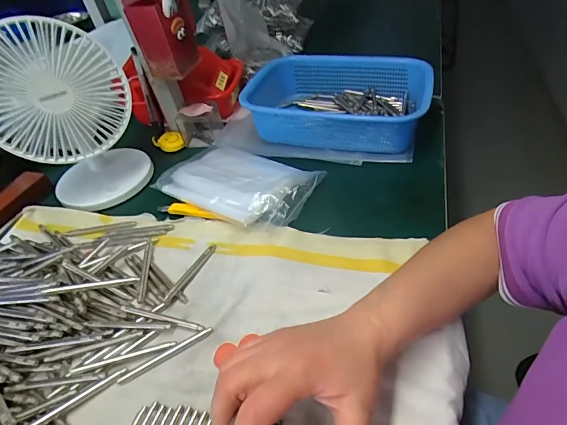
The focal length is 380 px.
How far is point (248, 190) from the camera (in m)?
0.515
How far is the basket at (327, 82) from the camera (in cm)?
62.3
